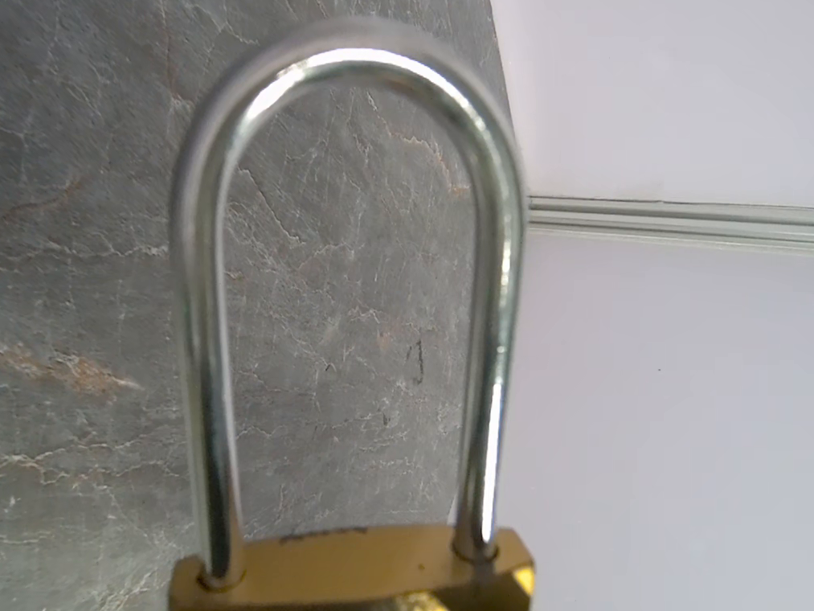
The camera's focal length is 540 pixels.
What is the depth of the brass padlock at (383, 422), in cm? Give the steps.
Actual span ≈ 4.6 cm
Endpoints: (188, 422), (501, 422)
Span in pixels = 501 - 188 = 313 px
Depth = focal length · actual span / span in pixels = 540 · 4.6 / 313 = 7.9 cm
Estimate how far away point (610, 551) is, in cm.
61.8
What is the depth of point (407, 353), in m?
0.446
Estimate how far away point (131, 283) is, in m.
0.203
